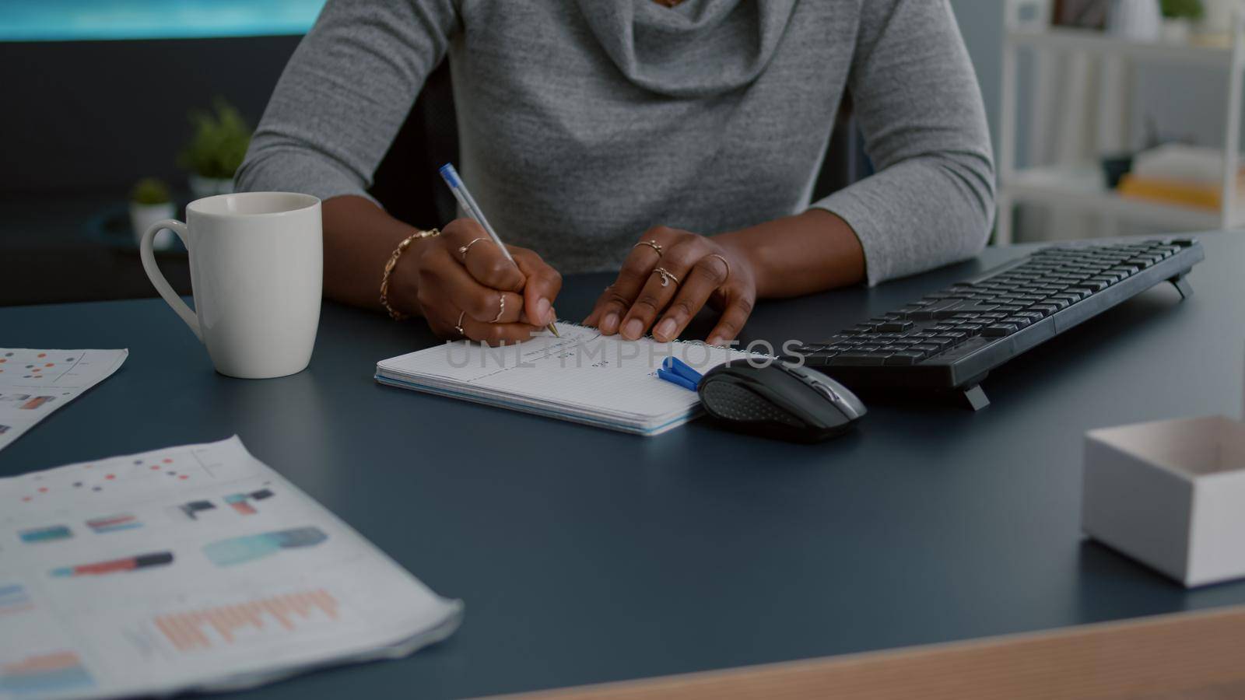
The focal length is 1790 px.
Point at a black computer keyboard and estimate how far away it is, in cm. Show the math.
Location: (995, 316)
Edge pixels: (827, 372), (1201, 246)
Size in pixels = sqrt((1201 - 827)**2 + (372 - 246)**2) = 395 px
True size ~ 25.3 cm
Distance from the camera = focal length * true size / size in pixels = 1790 * 25.3 / 395 = 114.7 cm
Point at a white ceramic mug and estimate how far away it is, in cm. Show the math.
Location: (250, 279)
Edge pixels: (230, 194), (271, 376)
Size in pixels = sqrt((271 - 230)**2 + (376 - 194)**2) = 187 px
True size ~ 11.8 cm
Distance from the camera = focal length * true size / size in pixels = 1790 * 11.8 / 187 = 113.0 cm
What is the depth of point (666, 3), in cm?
157.0
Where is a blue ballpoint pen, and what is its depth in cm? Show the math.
Location: (477, 215)
Edge pixels: (443, 165), (560, 337)
Size in pixels = sqrt((560 - 443)**2 + (337 - 165)**2) = 208 px
True size ~ 13.9 cm
Distance from the camera = focal length * true size / size in pixels = 1790 * 13.9 / 208 = 119.6 cm
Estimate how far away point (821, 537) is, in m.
0.91
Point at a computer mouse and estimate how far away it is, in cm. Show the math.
Location: (778, 400)
Edge pixels: (699, 387), (863, 414)
Size in pixels = sqrt((863 - 699)**2 + (414 - 387)**2) = 166 px
True size ~ 9.5 cm
Distance from the camera = focal length * true size / size in pixels = 1790 * 9.5 / 166 = 102.4 cm
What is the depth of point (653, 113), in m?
1.57
